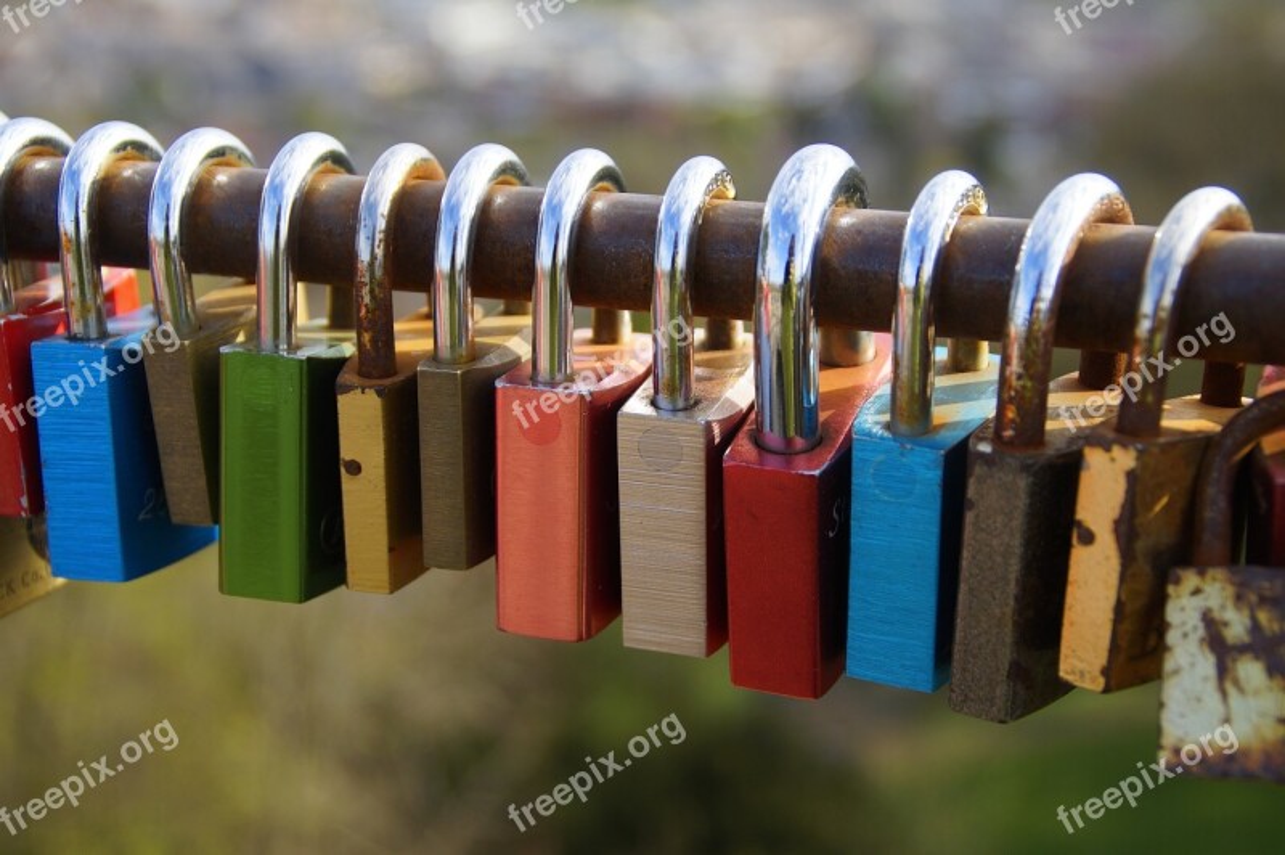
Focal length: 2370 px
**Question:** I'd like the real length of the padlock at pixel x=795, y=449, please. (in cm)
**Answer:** 7.3

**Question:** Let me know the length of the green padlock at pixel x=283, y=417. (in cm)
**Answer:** 6.8

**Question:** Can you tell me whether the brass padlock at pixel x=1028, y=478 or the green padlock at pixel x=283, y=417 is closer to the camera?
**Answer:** brass padlock

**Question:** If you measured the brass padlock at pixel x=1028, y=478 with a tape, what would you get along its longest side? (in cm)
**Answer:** 6.9

